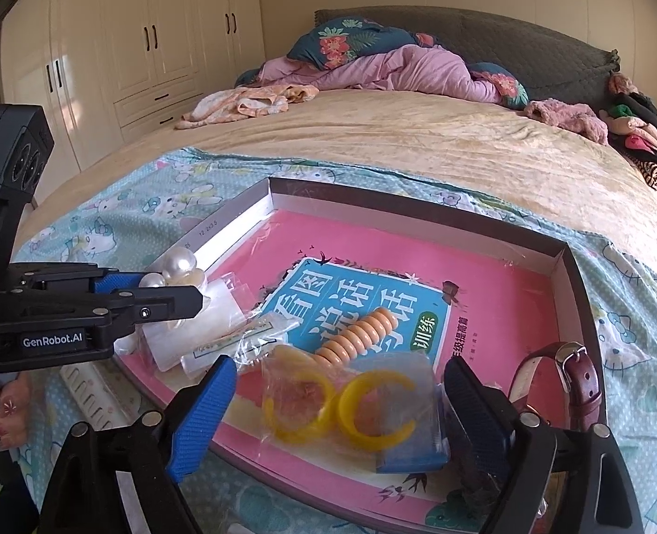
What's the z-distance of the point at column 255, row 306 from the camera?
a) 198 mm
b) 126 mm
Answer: a) 198 mm
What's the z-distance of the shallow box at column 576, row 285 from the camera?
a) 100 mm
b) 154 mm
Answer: b) 154 mm
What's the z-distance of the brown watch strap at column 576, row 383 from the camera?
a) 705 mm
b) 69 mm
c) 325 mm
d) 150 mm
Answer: b) 69 mm
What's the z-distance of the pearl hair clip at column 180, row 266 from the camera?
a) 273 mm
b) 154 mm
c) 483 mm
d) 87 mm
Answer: b) 154 mm
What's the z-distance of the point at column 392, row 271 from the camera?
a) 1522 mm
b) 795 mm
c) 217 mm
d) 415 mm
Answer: c) 217 mm
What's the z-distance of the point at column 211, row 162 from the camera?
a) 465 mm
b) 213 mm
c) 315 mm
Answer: a) 465 mm
